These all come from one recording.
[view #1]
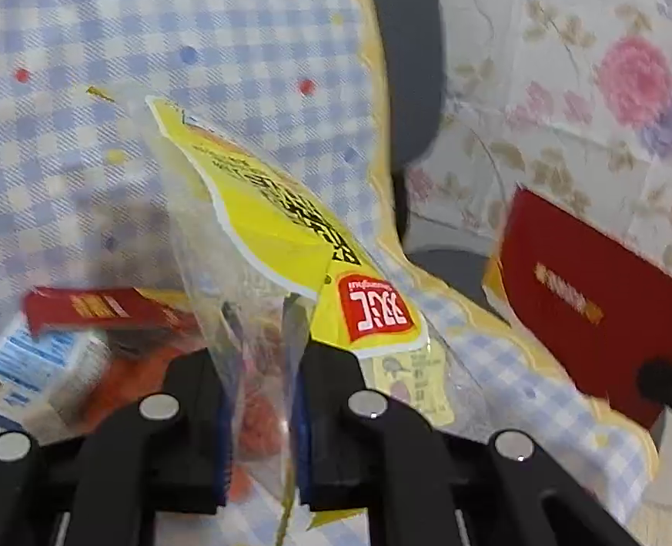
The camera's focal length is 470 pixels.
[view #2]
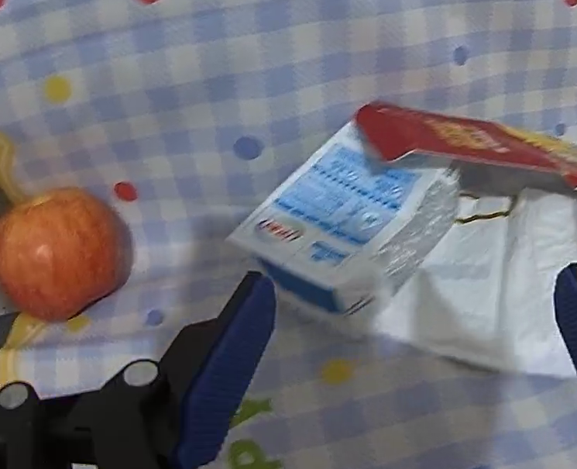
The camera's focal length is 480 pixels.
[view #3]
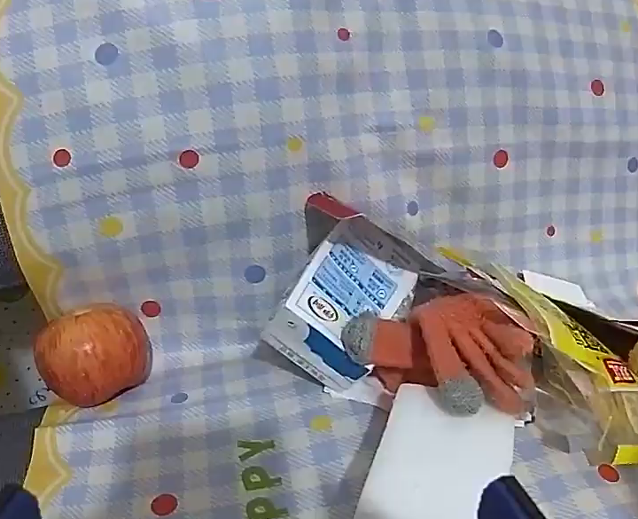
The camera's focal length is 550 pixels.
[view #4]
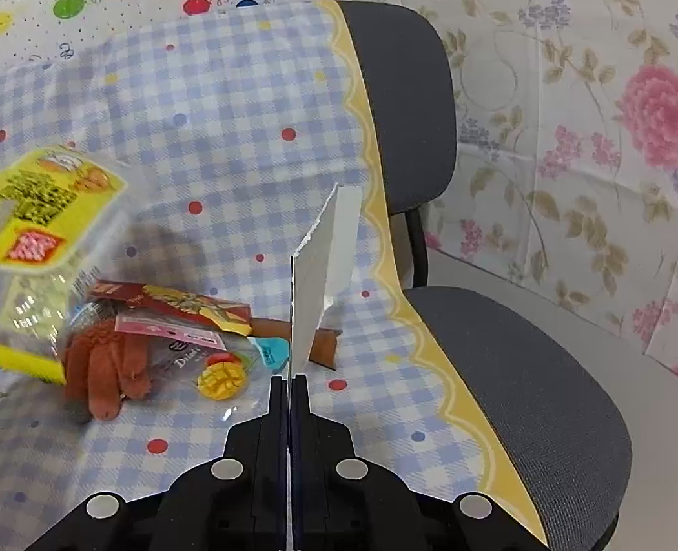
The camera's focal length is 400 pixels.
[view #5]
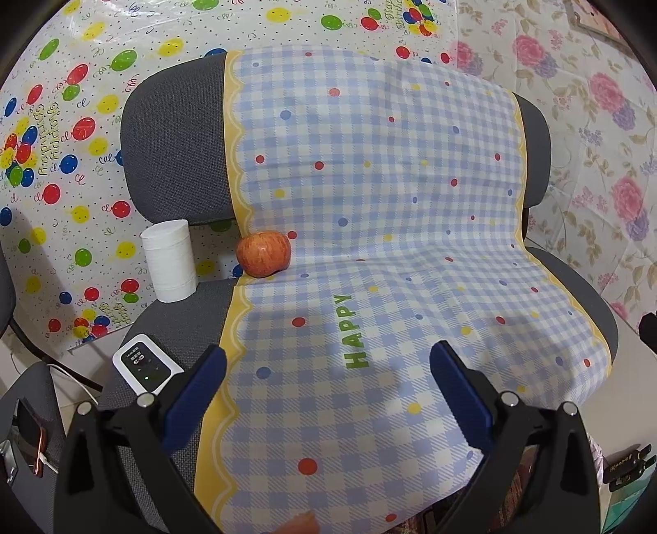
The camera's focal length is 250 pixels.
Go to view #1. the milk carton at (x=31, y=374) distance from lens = 25.1cm
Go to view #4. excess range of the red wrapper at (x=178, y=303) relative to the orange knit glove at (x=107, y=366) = 9.3cm
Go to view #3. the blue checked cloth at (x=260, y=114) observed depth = 35.1cm
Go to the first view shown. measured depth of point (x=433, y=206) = 69.7cm
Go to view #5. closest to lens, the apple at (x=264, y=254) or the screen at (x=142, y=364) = the screen
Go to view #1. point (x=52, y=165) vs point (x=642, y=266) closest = point (x=642, y=266)
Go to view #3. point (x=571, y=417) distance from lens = 31.7cm
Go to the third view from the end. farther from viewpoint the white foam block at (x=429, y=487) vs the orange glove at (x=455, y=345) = the orange glove
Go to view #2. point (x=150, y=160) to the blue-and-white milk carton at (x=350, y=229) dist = 12.4cm
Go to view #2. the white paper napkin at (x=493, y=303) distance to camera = 21.7cm
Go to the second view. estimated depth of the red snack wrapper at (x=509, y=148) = 21.9cm
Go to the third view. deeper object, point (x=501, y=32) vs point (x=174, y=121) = point (x=501, y=32)
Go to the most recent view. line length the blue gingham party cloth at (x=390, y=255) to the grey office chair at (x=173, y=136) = 39.9cm
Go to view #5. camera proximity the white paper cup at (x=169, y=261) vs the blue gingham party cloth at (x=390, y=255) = the white paper cup
